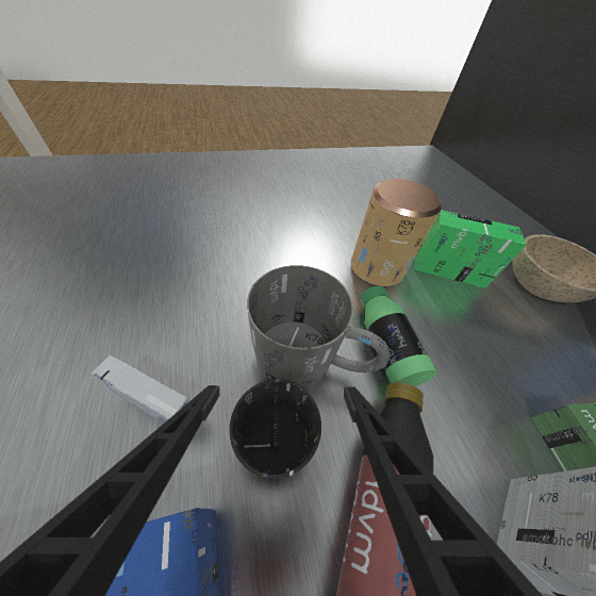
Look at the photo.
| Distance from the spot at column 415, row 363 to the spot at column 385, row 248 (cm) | 13.0 |
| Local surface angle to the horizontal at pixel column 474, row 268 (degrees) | 90 |
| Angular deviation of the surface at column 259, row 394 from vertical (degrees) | 5 |
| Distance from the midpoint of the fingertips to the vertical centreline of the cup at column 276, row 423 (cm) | 0.2 |
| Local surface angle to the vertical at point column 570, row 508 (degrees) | 0 |
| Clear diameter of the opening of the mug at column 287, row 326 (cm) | 8.0 |
